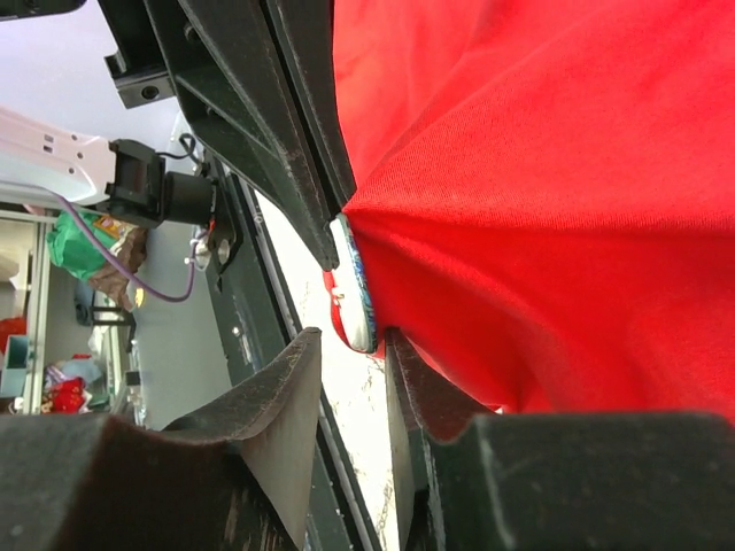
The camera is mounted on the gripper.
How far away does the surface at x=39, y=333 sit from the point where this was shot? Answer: 2044 millimeters.
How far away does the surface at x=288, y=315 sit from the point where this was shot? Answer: 431 millimeters.
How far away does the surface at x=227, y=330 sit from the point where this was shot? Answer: 533 millimeters.
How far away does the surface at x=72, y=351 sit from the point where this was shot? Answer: 2224 millimeters.
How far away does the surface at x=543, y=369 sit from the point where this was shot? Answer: 180 millimeters.
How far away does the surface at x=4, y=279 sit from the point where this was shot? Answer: 2229 millimeters.
